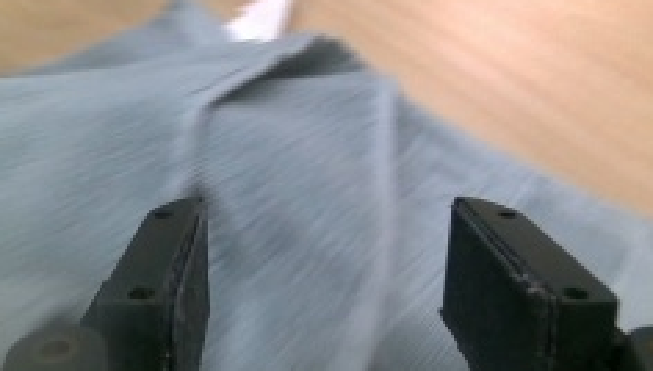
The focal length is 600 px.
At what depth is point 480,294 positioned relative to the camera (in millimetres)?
92

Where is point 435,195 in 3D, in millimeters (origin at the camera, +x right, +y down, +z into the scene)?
(40, 4, 225)

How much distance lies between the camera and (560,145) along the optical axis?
0.240m

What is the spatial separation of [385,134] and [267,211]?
56 mm

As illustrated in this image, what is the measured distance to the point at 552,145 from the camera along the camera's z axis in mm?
240

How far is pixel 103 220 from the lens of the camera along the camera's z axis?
0.691 feet

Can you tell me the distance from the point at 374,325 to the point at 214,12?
0.641ft

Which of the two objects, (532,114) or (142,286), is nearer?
(142,286)

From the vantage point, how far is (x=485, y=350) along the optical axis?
90 millimetres

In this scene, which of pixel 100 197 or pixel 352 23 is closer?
pixel 100 197

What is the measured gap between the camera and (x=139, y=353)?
6.9 centimetres

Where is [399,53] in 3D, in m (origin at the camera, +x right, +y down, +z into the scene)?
(0.033, -0.059, 0.279)

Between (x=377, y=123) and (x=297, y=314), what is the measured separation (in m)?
0.084

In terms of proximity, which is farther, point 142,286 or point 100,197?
point 100,197

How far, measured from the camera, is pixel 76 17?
31.6cm

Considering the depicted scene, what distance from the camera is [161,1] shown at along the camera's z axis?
0.319 m

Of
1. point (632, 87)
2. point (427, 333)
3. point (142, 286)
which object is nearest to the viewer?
point (142, 286)

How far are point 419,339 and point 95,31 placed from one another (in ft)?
0.755

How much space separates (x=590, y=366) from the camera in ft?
0.241

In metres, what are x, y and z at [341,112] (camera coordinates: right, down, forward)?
(0.005, -0.028, 0.238)

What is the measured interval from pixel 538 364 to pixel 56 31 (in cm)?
30.8

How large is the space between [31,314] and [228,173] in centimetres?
8.3

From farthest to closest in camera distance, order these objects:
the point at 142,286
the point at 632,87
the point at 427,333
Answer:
the point at 632,87
the point at 427,333
the point at 142,286
